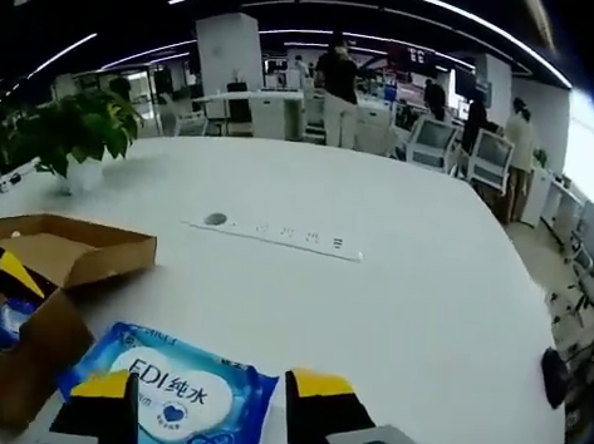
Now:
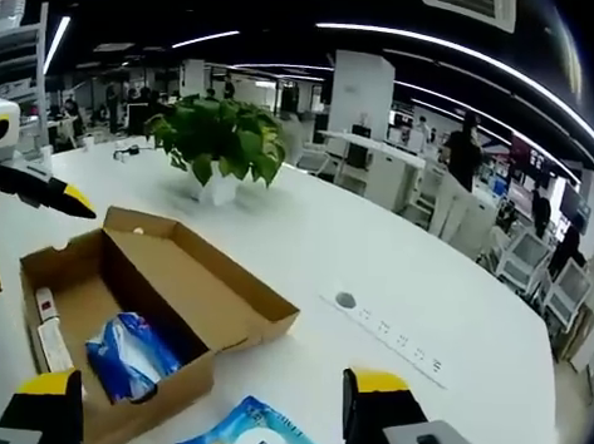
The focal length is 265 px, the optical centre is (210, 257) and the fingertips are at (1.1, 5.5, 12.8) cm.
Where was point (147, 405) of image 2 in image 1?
[24, 356]
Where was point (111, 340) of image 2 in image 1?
[2, 323]
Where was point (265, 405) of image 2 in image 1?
[131, 325]
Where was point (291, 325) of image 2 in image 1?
[156, 254]
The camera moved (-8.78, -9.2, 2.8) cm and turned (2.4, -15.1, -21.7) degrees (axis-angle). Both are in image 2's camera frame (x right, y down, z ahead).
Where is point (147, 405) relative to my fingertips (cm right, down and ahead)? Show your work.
Same point in image 1: (24, 356)
Lens distortion: too large to triangulate
Estimated depth ≈ 20.5 cm
Right of the camera ≈ -5.7 cm
Down from the camera ≈ 13.3 cm
From the fingertips = (right, down, depth) - fingertips = (-5.7, 13.3, 20.5) - (1.1, 5.5, 12.8) = (-6.8, 7.8, 7.7) cm
Between the fingers? no
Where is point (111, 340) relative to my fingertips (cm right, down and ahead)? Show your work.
Same point in image 1: (2, 323)
Lens distortion: too large to triangulate
Estimated depth ≈ 27.1 cm
Right of the camera ≈ -11.2 cm
Down from the camera ≈ 9.3 cm
From the fingertips = (right, down, depth) - fingertips = (-11.2, 9.3, 27.1) - (1.1, 5.5, 12.8) = (-12.3, 3.8, 14.3) cm
Between the fingers? no
